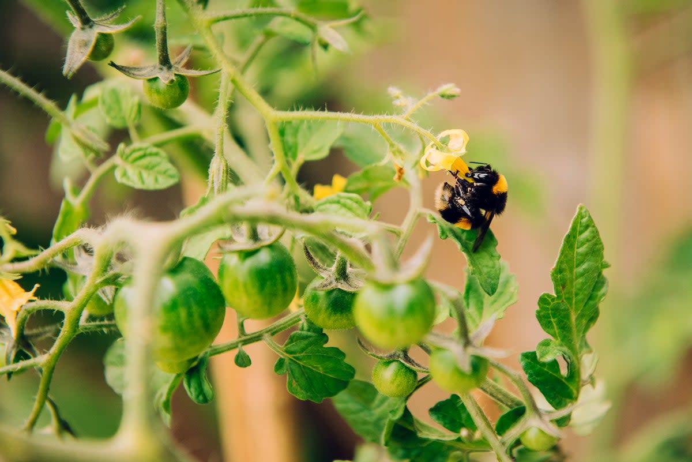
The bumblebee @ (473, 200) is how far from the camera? approx. 23.8 centimeters
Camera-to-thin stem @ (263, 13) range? approx. 22.9 centimeters
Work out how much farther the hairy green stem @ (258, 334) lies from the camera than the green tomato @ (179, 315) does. approx. 3.7 centimeters
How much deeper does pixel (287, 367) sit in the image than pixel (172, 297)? approx. 3.9 centimeters
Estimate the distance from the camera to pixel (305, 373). approx. 21.6 centimeters
